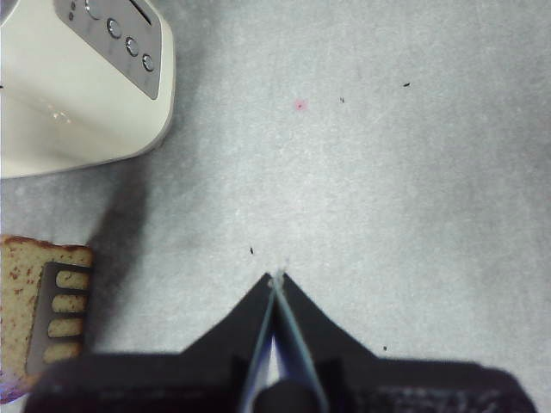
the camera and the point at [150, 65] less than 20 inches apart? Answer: Yes.
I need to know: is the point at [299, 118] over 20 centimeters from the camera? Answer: Yes.
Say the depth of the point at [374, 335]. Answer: About 27.3 centimeters.
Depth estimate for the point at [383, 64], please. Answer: About 32.2 centimeters.
